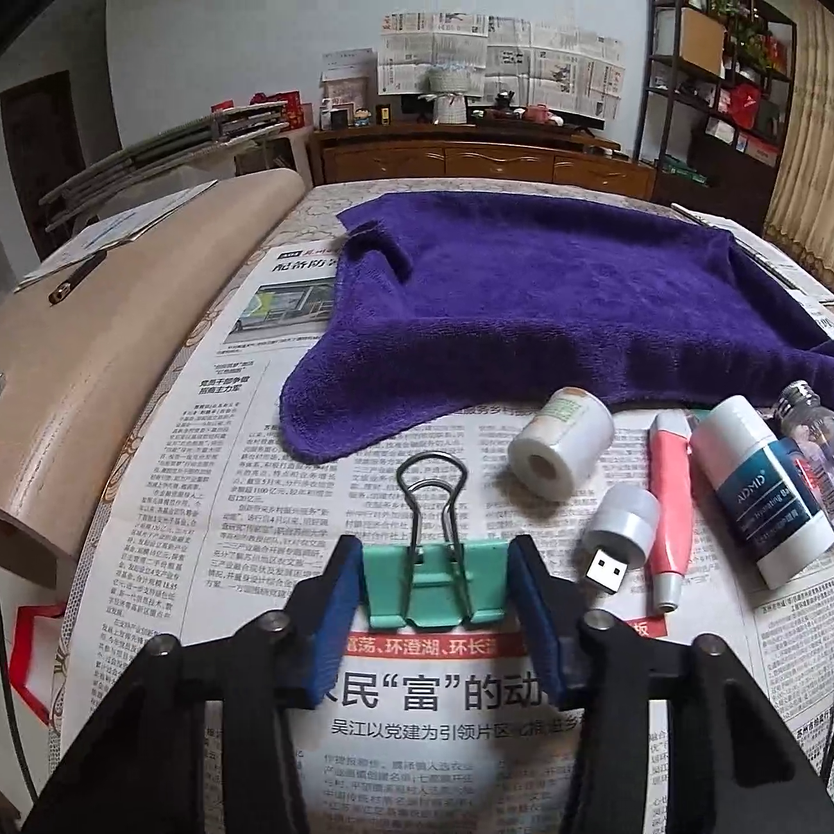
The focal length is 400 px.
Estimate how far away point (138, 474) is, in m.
0.15
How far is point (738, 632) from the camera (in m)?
0.10
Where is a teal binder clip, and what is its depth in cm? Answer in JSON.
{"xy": [446, 583], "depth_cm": 10.9}
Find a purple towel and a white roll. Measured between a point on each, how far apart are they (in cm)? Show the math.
Purple towel: at (467, 299), depth ≈ 21.9 cm
White roll: at (553, 455), depth ≈ 12.4 cm
Gap in the image plane ≈ 9.0 cm
Depth gap = 21.9 − 12.4 = 9.5 cm
Straight-line distance = √(gap in the image plane² + depth gap²) = √(9.0² + 9.5²) = 13.1 cm
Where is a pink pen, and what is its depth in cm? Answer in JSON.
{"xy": [670, 430], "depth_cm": 14.9}
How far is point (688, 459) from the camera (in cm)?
13.8
